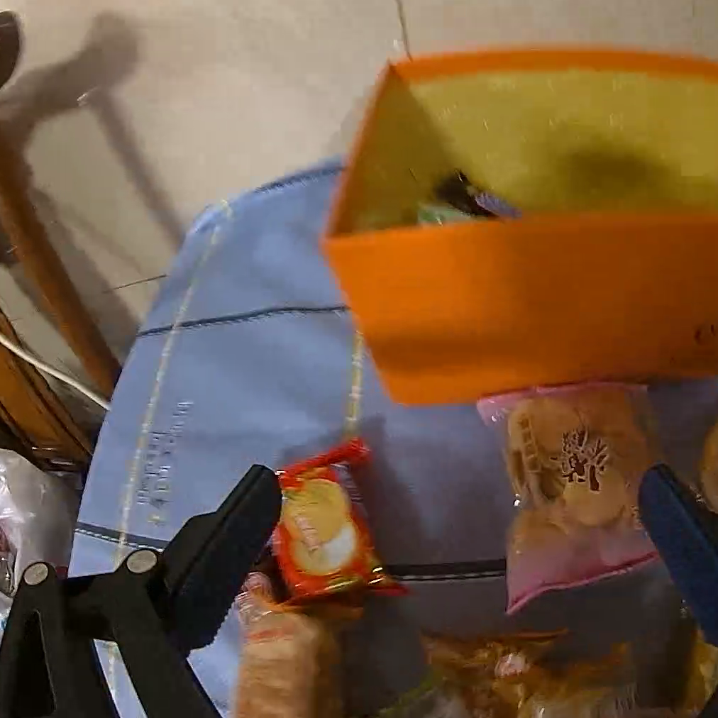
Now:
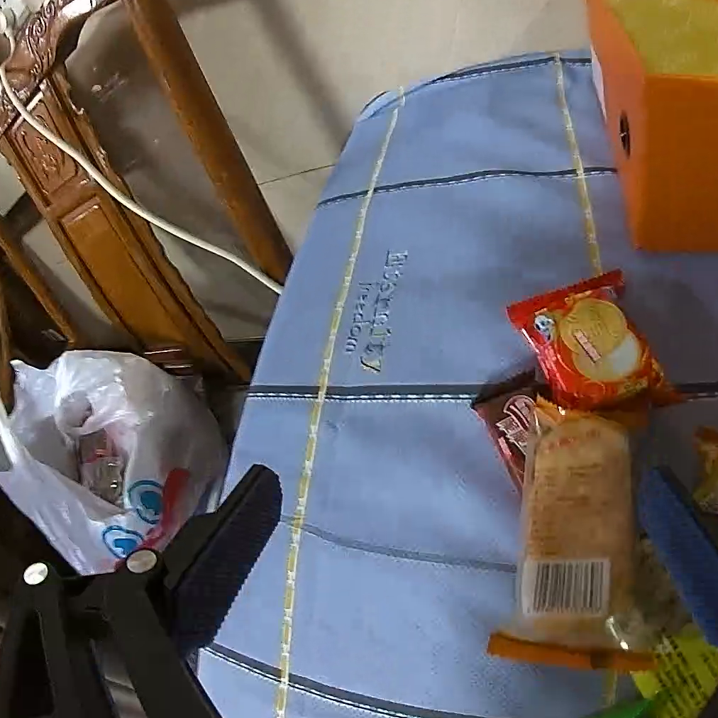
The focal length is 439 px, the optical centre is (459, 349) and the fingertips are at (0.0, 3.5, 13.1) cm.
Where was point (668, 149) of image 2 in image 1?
[383, 310]
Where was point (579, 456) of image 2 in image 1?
[277, 650]
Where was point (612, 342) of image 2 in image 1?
[331, 530]
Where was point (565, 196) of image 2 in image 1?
[341, 338]
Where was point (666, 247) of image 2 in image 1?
[430, 401]
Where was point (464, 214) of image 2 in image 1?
[245, 361]
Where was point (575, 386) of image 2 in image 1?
[292, 574]
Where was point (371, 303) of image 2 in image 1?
[159, 454]
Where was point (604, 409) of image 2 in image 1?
[314, 602]
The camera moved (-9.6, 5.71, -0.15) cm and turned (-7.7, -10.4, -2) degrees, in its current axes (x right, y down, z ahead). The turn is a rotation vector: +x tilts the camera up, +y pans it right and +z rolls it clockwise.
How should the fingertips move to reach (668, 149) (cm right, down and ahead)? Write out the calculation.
Same point in image 1: (383, 310)
Lens distortion: too large to triangulate
Depth ≈ 17.8 cm
Right of the camera ≈ 10.1 cm
Down from the camera ≈ -9.7 cm
Offset = (right, down, depth) - fingertips = (10.1, -9.7, 17.8) - (0.0, 3.5, 13.1) = (10.1, -13.2, 4.7) cm
Is that point where the fingertips would close? no
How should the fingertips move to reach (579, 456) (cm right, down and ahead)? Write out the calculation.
Same point in image 1: (277, 650)
Lens distortion: too large to triangulate
Depth ≈ 14.6 cm
Right of the camera ≈ 4.2 cm
Down from the camera ≈ 3.7 cm
Offset = (right, down, depth) - fingertips = (4.2, 3.7, 14.6) - (0.0, 3.5, 13.1) = (4.2, 0.2, 1.5) cm
Is that point where the fingertips would close? maybe
